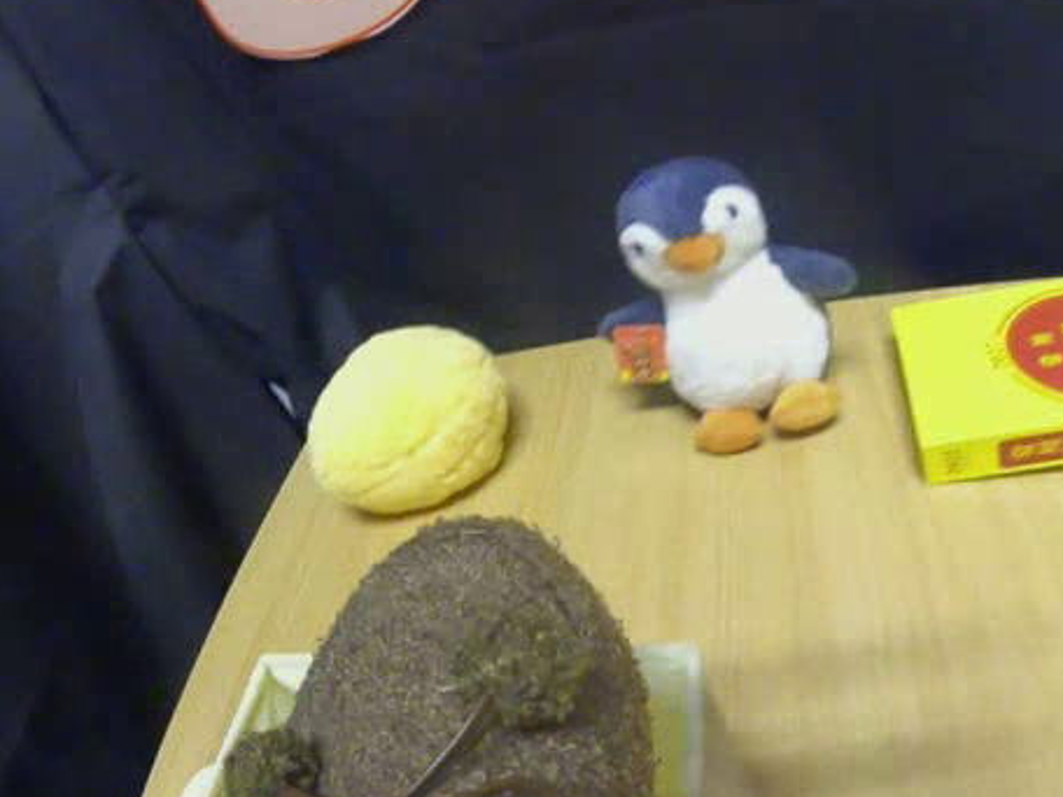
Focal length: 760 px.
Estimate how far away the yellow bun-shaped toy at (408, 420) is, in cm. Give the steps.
True size ≈ 15.2 cm
Opposite edges: (311, 420), (509, 420)
Size in pixels = 509 - 311 = 198 px
Distance = focal length * true size / size in pixels = 760 * 15.2 / 198 = 58.3 cm
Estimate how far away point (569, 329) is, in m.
0.843
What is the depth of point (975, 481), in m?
0.472
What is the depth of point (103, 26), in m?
0.546
